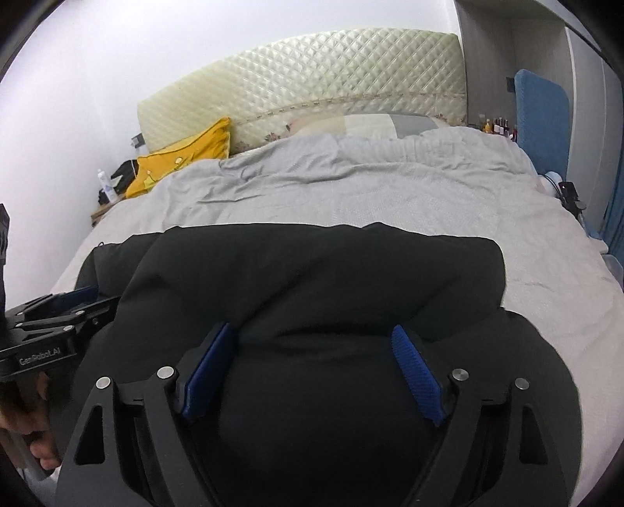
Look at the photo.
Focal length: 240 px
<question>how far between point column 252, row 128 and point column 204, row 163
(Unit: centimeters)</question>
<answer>49.8</answer>
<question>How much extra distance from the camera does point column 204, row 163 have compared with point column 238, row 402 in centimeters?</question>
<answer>56.6</answer>
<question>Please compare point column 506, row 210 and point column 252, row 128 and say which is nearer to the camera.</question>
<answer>point column 506, row 210</answer>
